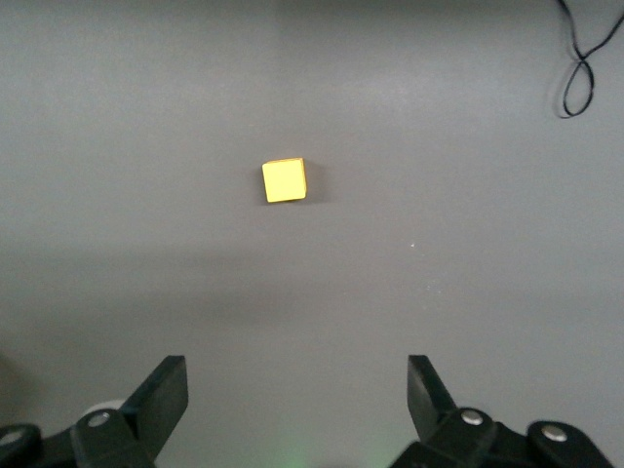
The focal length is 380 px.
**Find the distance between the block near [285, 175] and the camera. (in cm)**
49.2 cm

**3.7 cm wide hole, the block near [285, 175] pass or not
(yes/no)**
no

